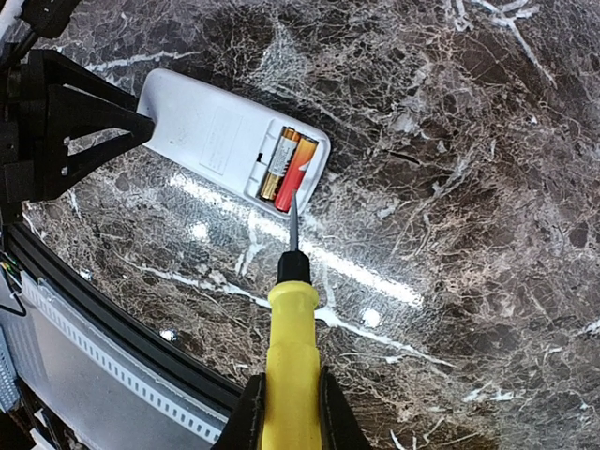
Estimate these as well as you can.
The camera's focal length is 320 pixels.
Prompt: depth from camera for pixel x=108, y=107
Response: 14.8 cm

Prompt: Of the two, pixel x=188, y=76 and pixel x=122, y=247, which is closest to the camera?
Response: pixel x=188, y=76

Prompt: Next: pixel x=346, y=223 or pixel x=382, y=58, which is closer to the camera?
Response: pixel x=382, y=58

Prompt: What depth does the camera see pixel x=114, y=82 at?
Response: 21.1 cm

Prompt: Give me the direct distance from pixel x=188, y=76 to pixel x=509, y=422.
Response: 36.7 cm

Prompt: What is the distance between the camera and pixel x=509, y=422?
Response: 19.2 cm

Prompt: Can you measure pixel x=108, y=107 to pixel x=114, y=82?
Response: 8.9 cm

